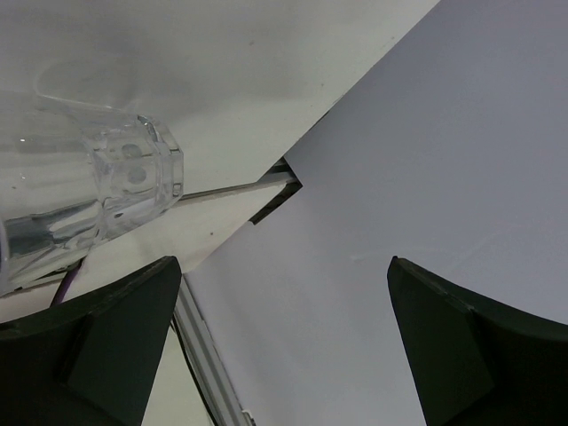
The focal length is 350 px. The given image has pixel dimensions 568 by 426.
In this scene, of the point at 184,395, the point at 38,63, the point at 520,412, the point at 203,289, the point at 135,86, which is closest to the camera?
the point at 520,412

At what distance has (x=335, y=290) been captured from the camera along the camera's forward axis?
0.37m

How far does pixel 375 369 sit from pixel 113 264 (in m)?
0.27

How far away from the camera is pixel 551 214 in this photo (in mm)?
227

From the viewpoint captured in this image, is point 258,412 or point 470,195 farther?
point 258,412

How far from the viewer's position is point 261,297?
1.473 ft

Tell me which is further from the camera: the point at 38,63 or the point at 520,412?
the point at 38,63

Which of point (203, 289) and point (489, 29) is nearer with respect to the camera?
point (489, 29)

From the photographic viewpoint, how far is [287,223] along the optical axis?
1.291 ft

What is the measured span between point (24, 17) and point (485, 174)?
267 millimetres

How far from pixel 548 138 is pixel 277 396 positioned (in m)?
0.41

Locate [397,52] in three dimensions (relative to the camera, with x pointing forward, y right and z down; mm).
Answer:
(269, 90, -123)

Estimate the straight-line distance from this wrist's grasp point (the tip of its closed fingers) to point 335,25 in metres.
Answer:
0.11

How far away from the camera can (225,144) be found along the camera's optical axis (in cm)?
22.1

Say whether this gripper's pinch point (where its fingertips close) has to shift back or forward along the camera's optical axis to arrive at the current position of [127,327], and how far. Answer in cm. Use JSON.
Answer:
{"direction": "back", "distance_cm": 4.8}

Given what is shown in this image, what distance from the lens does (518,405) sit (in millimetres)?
65

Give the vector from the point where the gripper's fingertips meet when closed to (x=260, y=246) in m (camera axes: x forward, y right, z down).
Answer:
(0.282, -0.025, 0.022)

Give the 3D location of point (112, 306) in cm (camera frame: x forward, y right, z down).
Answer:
(9.2, -4.5, 2.5)

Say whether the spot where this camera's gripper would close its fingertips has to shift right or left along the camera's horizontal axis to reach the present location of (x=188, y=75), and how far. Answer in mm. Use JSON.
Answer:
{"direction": "left", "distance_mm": 39}

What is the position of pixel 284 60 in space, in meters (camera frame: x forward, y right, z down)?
(0.170, 0.002, -0.073)

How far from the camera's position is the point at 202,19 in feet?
0.41

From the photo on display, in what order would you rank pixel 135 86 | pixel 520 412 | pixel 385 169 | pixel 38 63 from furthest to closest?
1. pixel 385 169
2. pixel 135 86
3. pixel 38 63
4. pixel 520 412

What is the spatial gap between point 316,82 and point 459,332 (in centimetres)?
15.9

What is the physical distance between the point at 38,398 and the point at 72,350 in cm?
1.1

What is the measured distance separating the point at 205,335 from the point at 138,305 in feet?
1.47

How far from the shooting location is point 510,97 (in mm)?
228

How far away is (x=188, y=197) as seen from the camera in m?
0.27
